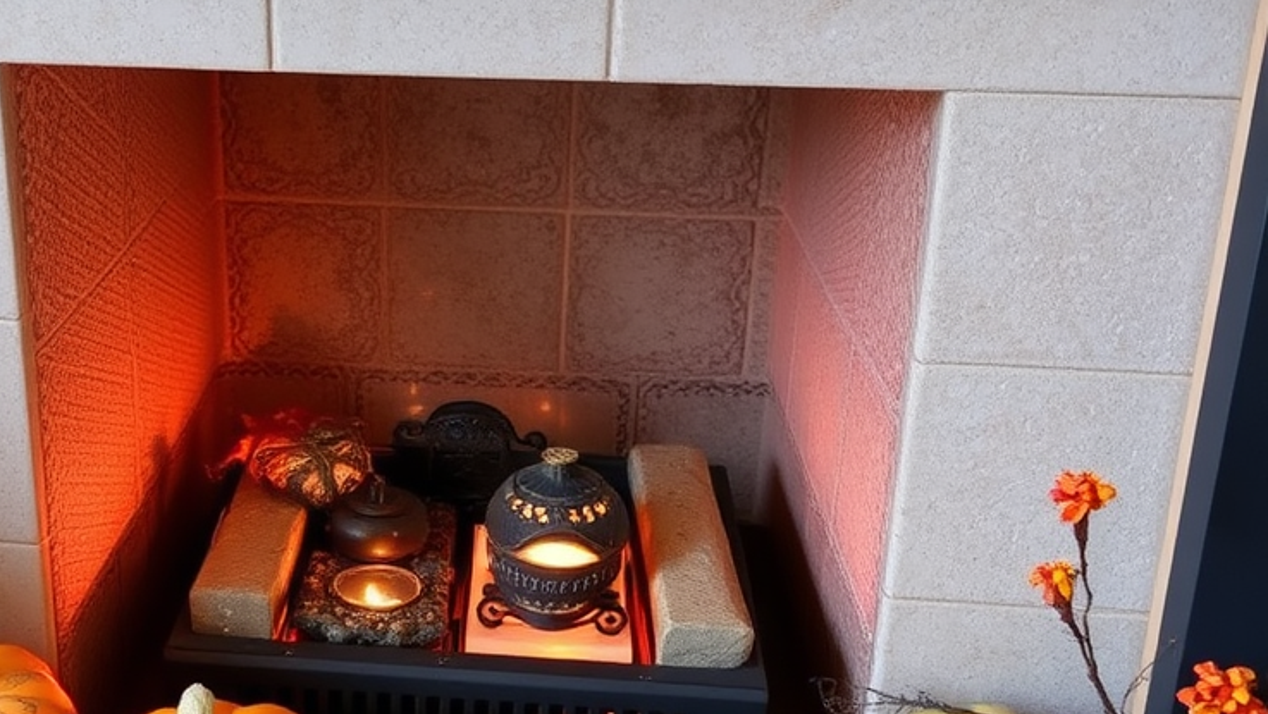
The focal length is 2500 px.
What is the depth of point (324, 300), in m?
1.83
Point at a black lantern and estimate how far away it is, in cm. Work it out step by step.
Position in the image: (554, 546)
Edges: (553, 625), (560, 449)
Size in pixels = sqrt((560 - 553)^2 + (625 - 449)^2) = 176 px
Physical size: about 10.7 cm
Distance from the camera = focal length * physical size / size in pixels = 2500 * 10.7 / 176 = 152.0 cm
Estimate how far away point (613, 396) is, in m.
1.83
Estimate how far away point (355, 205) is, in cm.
179.3
